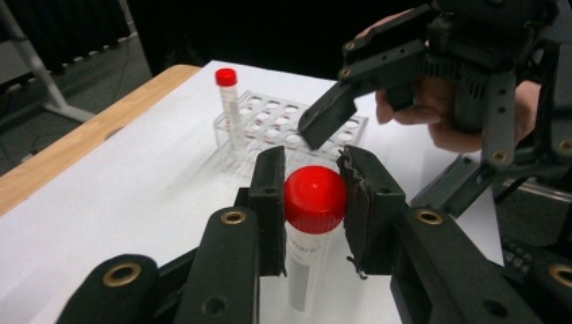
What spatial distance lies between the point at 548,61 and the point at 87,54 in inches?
99.19

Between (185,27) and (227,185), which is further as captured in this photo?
(185,27)

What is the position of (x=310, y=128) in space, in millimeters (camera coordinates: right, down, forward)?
(15, -20, 174)

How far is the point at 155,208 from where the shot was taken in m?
0.323

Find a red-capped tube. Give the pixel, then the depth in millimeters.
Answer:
(310,230), 88 millimeters

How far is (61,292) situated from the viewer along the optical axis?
10.04 inches

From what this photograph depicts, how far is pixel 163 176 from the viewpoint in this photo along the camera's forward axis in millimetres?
361

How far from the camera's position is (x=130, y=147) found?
40.1cm

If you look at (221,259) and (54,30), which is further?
(54,30)

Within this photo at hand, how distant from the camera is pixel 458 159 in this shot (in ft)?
0.438

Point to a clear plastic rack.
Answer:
[283,128]

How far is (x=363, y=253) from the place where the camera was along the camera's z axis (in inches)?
3.02

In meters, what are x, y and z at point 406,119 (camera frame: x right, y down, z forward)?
(0.087, -0.030, 0.209)

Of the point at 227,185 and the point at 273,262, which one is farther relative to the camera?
the point at 227,185

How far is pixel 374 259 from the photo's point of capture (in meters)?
0.077

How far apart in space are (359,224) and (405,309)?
0.075 feet

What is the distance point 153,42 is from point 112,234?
4.264 ft

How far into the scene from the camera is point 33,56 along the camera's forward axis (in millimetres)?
1329

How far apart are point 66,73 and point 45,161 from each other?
1925mm
